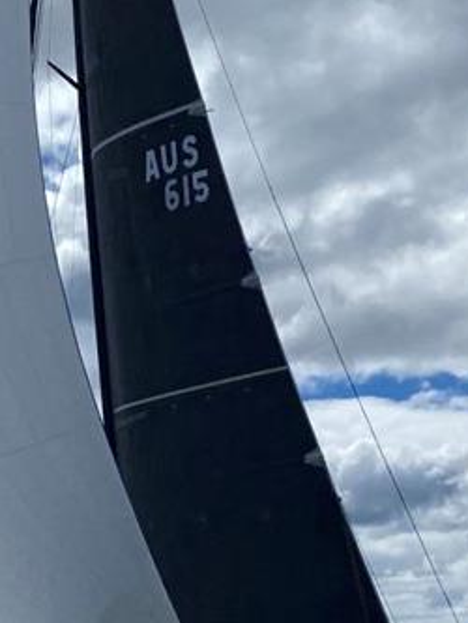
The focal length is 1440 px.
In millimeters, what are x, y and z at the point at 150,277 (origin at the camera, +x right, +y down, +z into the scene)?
(-1418, -569, 24387)

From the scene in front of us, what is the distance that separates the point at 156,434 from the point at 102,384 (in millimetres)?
1705

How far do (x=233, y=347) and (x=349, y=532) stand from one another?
11.7ft

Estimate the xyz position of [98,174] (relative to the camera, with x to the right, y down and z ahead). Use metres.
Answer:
(-2.39, -2.40, 25.28)

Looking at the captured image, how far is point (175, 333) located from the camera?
24.0 meters

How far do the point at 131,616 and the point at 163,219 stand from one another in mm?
8304

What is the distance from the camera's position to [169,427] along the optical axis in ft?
77.5

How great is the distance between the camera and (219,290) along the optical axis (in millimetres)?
23909

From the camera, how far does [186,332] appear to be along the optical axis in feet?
78.3

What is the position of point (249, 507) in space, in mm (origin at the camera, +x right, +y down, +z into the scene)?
(251, 3124, 22752)

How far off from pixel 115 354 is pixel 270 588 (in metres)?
5.00

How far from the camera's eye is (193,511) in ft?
75.7

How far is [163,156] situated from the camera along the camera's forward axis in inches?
973

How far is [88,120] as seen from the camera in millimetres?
25555

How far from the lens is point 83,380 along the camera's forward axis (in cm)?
1868

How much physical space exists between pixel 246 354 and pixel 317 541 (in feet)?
10.8

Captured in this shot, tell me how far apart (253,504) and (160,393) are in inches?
100.0

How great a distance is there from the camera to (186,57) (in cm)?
2501

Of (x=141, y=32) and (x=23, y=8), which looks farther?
(x=141, y=32)
